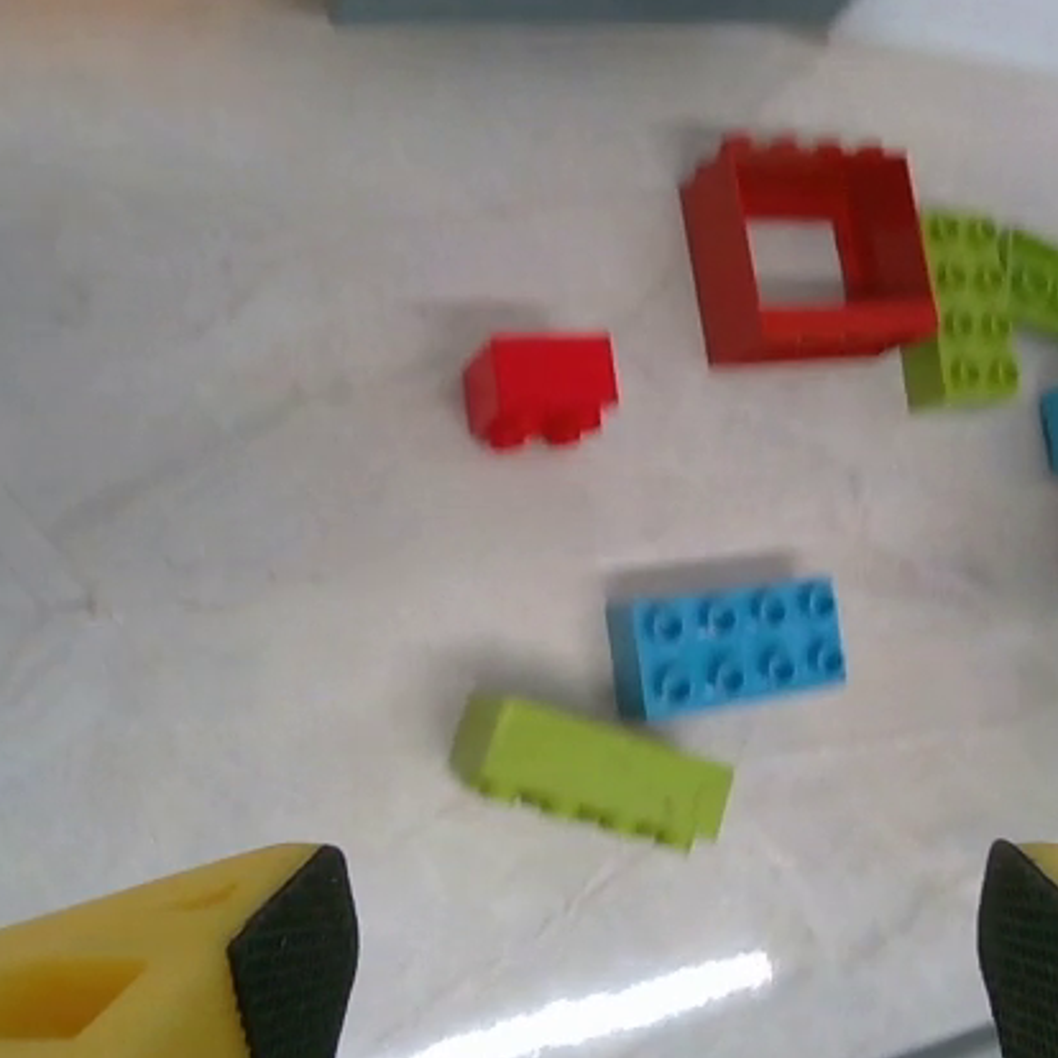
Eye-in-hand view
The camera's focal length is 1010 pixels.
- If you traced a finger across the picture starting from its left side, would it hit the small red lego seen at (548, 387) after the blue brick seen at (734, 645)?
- No
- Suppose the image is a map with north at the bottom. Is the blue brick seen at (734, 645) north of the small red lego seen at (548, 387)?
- Yes
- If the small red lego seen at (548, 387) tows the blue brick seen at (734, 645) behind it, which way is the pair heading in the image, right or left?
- Left
